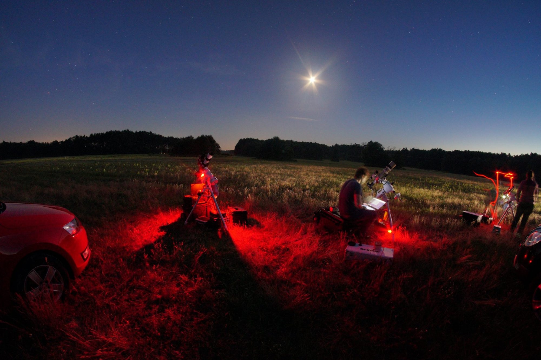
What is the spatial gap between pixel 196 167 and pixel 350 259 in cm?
2880

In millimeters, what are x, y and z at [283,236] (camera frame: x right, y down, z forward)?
(341, 1478, 6051)

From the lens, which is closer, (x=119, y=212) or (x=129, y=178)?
(x=119, y=212)

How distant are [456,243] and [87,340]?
7.99 metres

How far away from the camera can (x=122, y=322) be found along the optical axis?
3.12 meters

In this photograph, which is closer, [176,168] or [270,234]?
[270,234]

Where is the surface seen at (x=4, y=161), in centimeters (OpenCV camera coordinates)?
(-5513, -387, 4825)

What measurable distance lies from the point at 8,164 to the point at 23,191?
107 feet

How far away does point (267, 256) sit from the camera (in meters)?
4.96

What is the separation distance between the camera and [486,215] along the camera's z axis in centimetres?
901

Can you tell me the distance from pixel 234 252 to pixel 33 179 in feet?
59.0

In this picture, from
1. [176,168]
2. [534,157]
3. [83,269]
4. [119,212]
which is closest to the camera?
[83,269]

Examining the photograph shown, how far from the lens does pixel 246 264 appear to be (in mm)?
4684

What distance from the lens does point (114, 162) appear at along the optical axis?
122 feet

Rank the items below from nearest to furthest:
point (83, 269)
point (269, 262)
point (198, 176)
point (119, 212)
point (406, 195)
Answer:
point (83, 269)
point (269, 262)
point (198, 176)
point (119, 212)
point (406, 195)

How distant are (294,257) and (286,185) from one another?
12.0m

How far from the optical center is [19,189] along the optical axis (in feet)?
36.9

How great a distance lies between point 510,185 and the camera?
26.8 ft

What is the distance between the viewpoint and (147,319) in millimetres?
3143

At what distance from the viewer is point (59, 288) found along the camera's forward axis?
328cm

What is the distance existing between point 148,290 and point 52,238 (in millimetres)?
1534

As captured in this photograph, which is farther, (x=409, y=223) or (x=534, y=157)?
(x=534, y=157)

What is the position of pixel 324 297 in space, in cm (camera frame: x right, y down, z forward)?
(87, 190, 377)
